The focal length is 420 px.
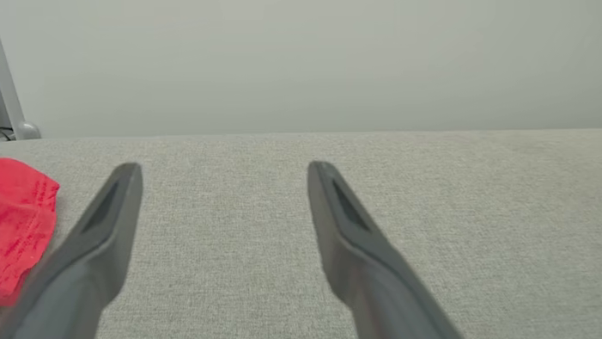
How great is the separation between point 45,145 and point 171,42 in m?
0.270

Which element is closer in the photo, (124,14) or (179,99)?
(124,14)

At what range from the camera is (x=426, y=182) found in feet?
1.344

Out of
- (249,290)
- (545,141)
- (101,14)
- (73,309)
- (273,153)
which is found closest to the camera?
(73,309)

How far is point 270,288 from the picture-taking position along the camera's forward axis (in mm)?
286

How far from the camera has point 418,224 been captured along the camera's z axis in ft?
1.167

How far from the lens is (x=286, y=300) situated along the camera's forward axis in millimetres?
280

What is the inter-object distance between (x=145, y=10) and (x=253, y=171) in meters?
0.358

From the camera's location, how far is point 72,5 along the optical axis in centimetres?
56.9

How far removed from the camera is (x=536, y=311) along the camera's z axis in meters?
0.299

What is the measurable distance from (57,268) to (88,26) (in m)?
0.641

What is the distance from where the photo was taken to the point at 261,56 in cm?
64.6

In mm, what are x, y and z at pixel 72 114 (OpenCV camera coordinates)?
(-402, -97, 677)

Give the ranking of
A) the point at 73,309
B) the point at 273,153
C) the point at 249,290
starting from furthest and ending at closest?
the point at 273,153 → the point at 249,290 → the point at 73,309

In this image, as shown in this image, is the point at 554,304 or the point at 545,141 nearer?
the point at 554,304

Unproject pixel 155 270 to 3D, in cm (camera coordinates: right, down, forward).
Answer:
(-10.2, 7.2, 28.5)

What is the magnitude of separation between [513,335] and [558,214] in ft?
0.481

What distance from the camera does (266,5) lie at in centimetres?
60.2

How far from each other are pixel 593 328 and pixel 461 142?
0.794 feet

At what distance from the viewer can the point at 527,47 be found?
678 mm

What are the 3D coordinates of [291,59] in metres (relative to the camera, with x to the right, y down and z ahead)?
(-0.015, -0.170, 0.654)

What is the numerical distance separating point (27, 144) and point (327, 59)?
1.456 ft

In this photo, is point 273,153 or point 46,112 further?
point 46,112
